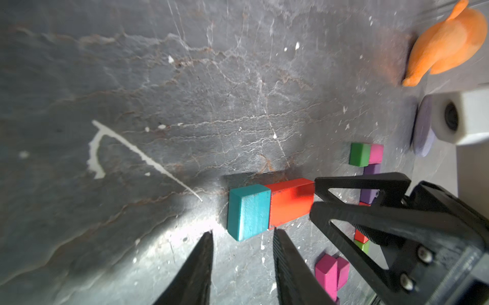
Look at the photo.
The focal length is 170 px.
1. If I want the jaws centered on the magenta block near x=342, y=280 vertically in the wrist view, how far up or down do I go in centimeters? Reply in plain English.
In the wrist view, the vertical jog that puts the tool tip in line with the magenta block near x=342, y=280 is 17.8 centimeters down.
2. Approach-axis distance from fingertips to the teal block near x=248, y=212, please. Answer in centimeters. Reply in plain English.
Projected onto the approach axis, the distance from the fingertips to the teal block near x=248, y=212 comes to 2.5 centimeters.
3. Along the approach axis only, how far from the fingertips to the magenta block near x=342, y=280 in centimeters? Reply in plain English.
The fingertips would draw even with the magenta block near x=342, y=280 after a forward move of 7.2 centimeters.
4. What's the approach-axis offset to the small green block near x=360, y=148 from the fingertips in centimeters? Reply in plain English.
The approach-axis offset between the TCP and the small green block near x=360, y=148 is 14.2 centimeters.
